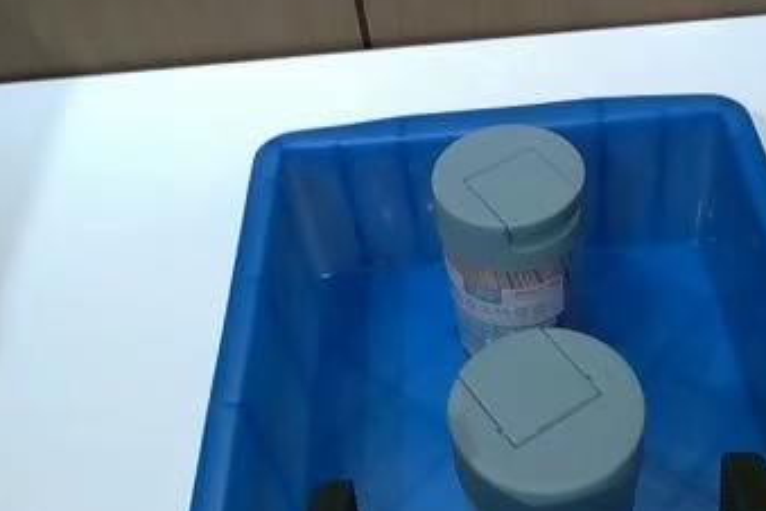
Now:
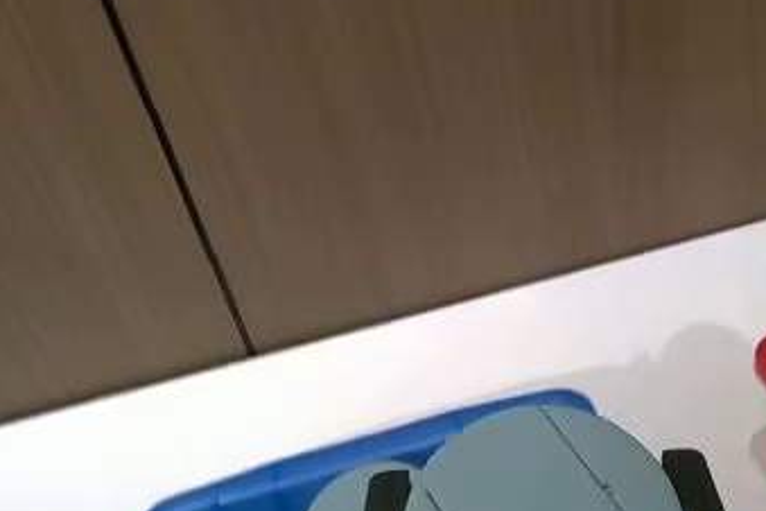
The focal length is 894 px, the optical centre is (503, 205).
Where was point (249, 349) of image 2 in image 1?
[365, 40]
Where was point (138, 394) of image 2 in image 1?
[249, 65]
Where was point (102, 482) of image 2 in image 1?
[209, 138]
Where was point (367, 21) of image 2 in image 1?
out of view
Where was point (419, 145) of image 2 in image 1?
out of view
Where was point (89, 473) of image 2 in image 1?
[196, 129]
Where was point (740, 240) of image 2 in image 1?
out of view
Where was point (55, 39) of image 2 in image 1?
out of view
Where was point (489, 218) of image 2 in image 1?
out of view
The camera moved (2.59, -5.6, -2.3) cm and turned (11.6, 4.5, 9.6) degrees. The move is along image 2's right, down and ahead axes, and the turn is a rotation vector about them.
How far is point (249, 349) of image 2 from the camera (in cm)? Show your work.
In image 1: (365, 40)
Lens distortion: small
Corrected for the turn = (365, 40) rotated by (-11.6, -4.5, -9.6) degrees = (284, 252)
Shift in y = 252 − 349 = -97 px
Pixels from centre = 252 − 205 = 47 px
Depth = (focal length × move down − pixels from centre × move ahead) / shift = (894 × (-5.6) − 47 × (-2.3)) / (-97) = (-5006.4 − (-108.1)) / (-97) = -4898.3 / (-97) = 50.5 cm
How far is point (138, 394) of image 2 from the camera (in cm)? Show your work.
In image 1: (249, 65)
Lens distortion: small
Corrected for the turn = (249, 65) rotated by (-11.6, -4.5, -9.6) degrees = (168, 296)
Shift in y = 296 − 394 = -98 px
Pixels from centre = 296 − 205 = 91 px
Depth = (focal length × move down − pixels from centre × move ahead) / shift = (894 × (-5.6) − 91 × (-2.3)) / (-98) = (-5006.4 − (-209.3)) / (-98) = -4797.1 / (-98) = 49.0 cm
